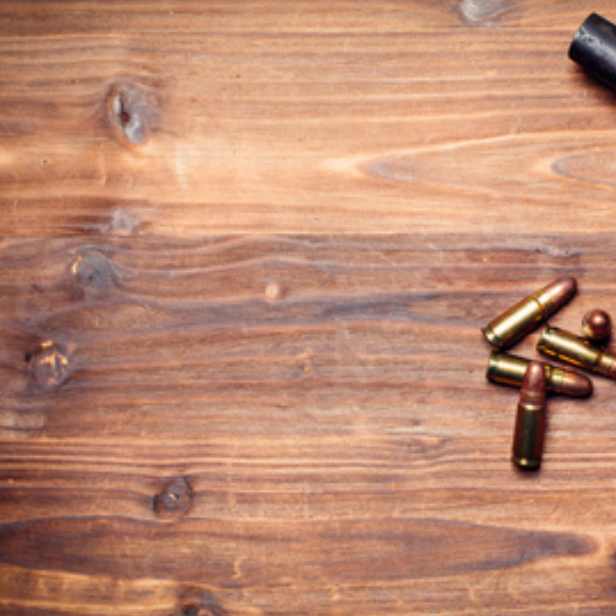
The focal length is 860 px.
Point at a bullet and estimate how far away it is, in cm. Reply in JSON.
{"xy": [530, 420], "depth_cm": 22.0}
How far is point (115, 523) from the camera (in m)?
0.231
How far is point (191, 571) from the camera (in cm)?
22.9
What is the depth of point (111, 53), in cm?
23.5
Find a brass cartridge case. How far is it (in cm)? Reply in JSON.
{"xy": [587, 356], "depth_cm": 22.3}
